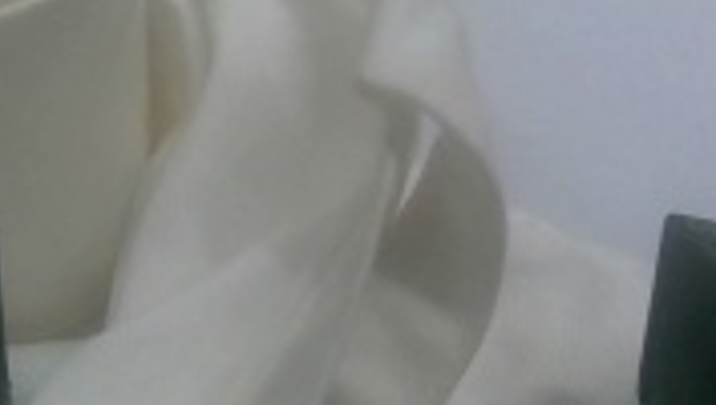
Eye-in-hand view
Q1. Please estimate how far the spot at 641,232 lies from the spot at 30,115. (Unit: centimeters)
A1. 17.8

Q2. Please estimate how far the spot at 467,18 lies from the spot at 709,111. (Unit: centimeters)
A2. 8.2

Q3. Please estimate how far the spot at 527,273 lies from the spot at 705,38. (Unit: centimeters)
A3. 15.9

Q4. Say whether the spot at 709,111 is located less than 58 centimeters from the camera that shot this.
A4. yep

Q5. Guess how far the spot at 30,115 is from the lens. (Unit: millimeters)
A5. 139

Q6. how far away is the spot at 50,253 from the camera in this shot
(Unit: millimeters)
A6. 169

